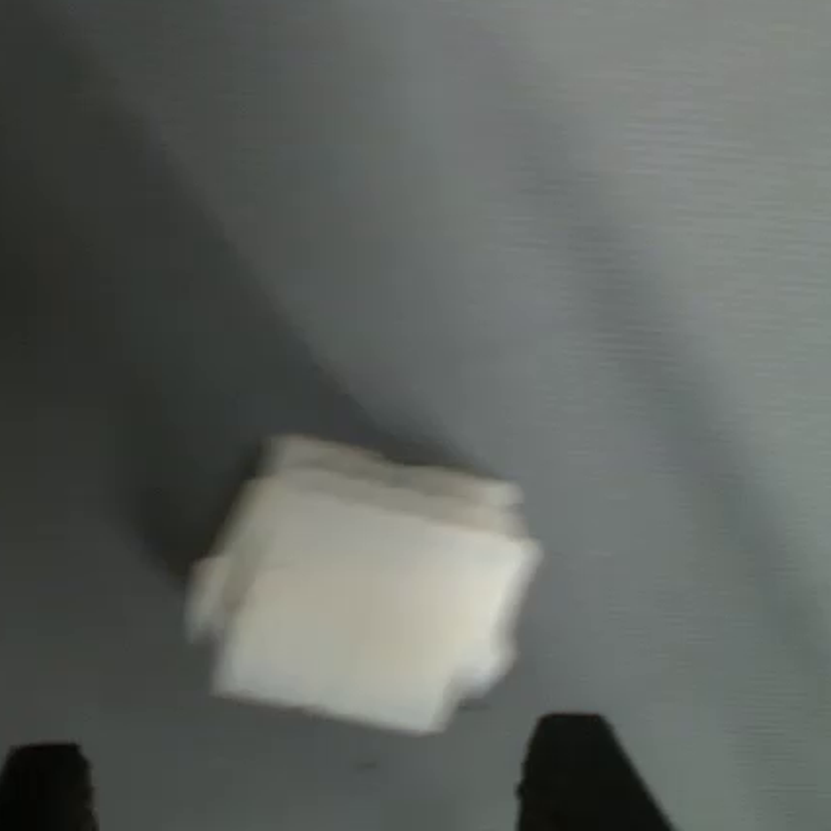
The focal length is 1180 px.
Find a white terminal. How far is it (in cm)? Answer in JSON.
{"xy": [357, 595], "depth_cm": 11.4}
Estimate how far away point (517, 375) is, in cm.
11.5
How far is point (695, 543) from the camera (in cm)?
12.4
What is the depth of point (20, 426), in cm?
11.7
